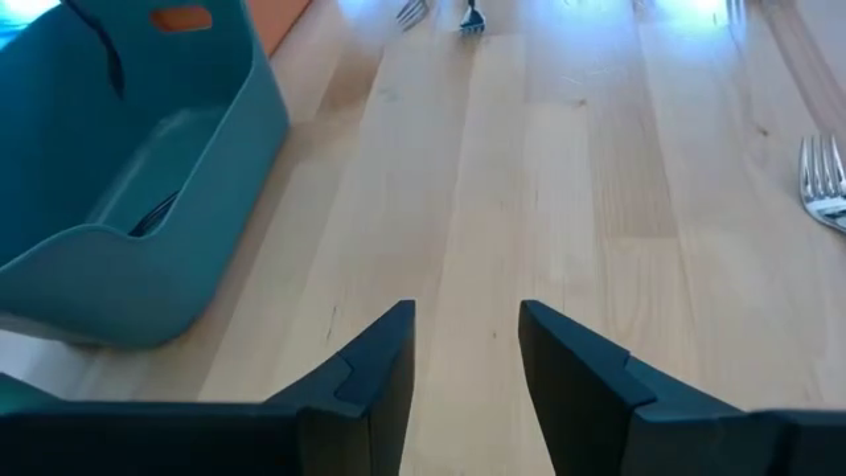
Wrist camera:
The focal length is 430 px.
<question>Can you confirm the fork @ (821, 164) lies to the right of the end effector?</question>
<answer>yes</answer>
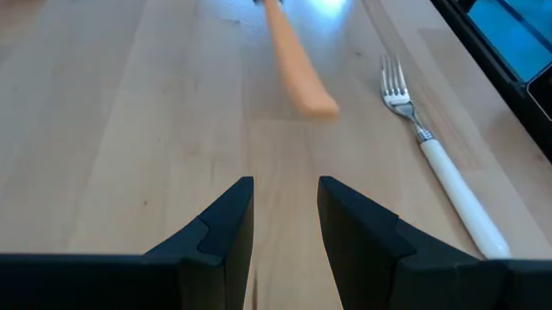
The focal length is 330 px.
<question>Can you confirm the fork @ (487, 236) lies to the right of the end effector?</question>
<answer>yes</answer>
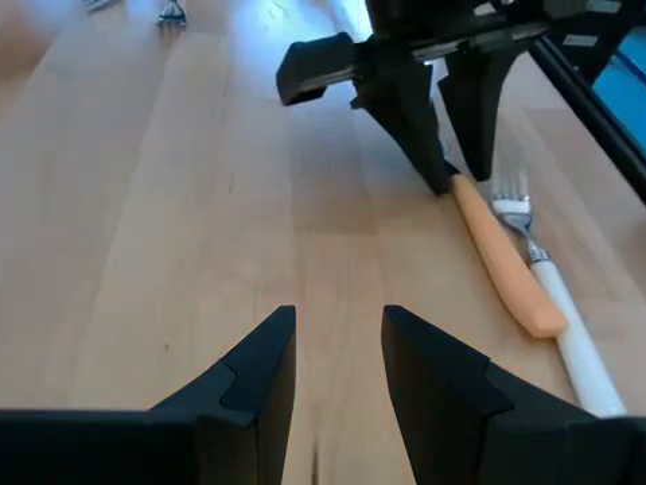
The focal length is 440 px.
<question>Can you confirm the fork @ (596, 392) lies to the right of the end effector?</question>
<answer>yes</answer>
